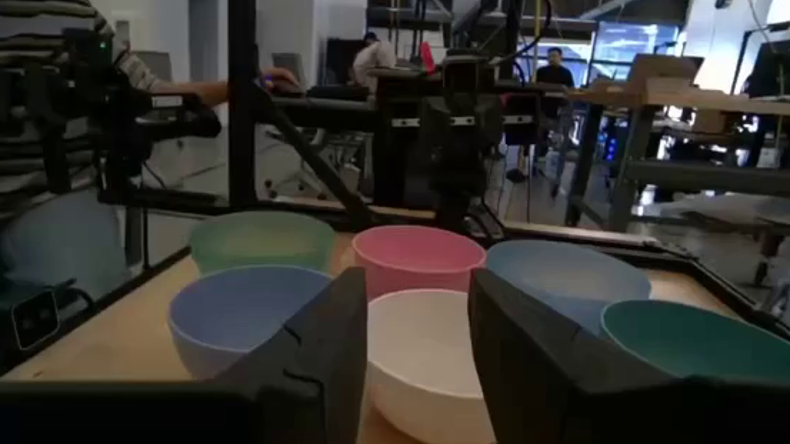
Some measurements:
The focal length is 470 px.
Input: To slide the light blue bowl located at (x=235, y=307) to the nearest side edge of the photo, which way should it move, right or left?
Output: left
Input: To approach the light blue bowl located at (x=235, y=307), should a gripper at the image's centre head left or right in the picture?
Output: left
